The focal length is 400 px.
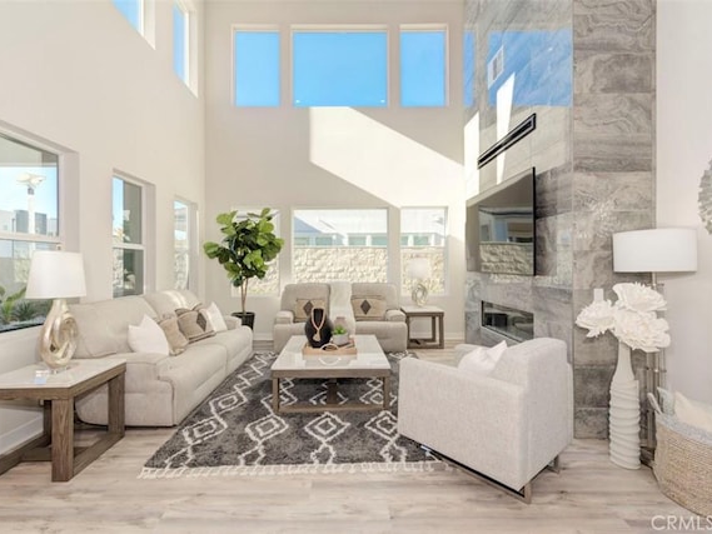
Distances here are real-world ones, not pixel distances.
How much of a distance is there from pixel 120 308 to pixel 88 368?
3.28 feet

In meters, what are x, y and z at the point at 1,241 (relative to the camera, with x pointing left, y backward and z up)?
(2.45, -2.69, 0.17)

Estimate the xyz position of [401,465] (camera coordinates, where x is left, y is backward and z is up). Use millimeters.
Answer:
(-269, -2396, -1197)

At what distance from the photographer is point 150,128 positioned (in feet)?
15.1

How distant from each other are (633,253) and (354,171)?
4.50 m

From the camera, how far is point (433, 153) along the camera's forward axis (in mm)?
6368

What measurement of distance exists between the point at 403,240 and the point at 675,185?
402cm

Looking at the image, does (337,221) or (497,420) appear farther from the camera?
(337,221)

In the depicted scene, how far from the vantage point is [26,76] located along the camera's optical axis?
279 centimetres

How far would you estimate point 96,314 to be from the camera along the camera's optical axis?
3107 millimetres

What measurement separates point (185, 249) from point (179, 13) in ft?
11.2

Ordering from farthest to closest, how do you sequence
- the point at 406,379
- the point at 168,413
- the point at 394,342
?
the point at 394,342, the point at 168,413, the point at 406,379

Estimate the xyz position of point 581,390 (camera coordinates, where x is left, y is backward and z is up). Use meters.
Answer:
(-1.58, -2.83, -0.87)

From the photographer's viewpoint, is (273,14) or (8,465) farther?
(273,14)

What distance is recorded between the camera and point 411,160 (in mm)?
6367

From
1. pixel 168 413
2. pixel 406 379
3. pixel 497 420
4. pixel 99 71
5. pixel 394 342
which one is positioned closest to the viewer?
pixel 497 420

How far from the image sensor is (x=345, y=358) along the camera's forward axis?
3.39m

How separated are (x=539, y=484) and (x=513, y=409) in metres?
0.68

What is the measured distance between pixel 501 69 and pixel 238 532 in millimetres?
4389

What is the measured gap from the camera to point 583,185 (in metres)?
2.82

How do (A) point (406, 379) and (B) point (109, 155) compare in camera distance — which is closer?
(A) point (406, 379)

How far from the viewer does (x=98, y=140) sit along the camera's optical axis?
362 cm

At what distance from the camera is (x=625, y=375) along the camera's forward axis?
248 cm
